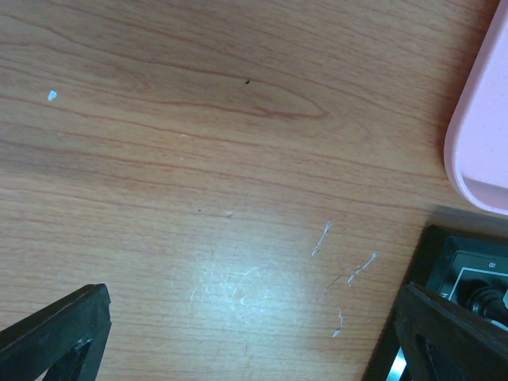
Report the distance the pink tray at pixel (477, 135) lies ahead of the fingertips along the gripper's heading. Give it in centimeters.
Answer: About 7.3 centimeters.
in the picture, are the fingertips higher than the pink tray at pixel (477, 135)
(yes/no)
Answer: No.
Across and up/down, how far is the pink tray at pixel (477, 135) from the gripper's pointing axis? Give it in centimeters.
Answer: Right by 10.7 centimeters, then up by 3.4 centimeters.
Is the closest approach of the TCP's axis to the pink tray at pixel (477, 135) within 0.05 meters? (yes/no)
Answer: no
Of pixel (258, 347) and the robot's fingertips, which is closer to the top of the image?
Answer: The robot's fingertips.
